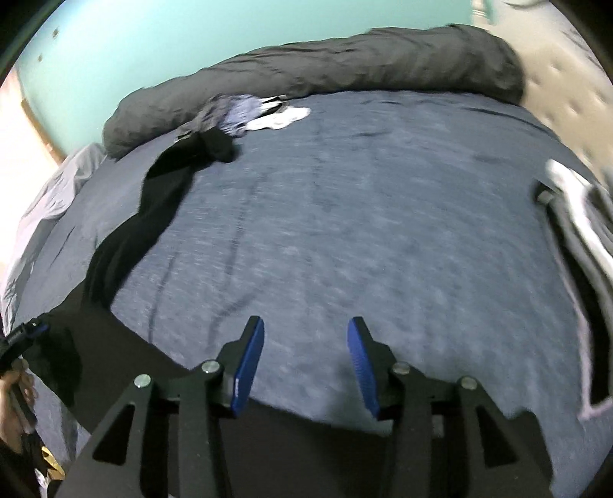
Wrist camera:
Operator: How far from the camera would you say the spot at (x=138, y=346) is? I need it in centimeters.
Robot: 24.5 centimeters
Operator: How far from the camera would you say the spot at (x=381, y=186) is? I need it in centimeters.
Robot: 33.1 centimeters
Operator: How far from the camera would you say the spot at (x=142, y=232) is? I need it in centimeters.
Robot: 34.7 centimeters
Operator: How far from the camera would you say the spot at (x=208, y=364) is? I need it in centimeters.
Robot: 7.8 centimeters
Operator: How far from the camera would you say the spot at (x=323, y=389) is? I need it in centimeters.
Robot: 20.5 centimeters
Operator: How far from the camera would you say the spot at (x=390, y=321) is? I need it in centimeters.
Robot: 22.5 centimeters
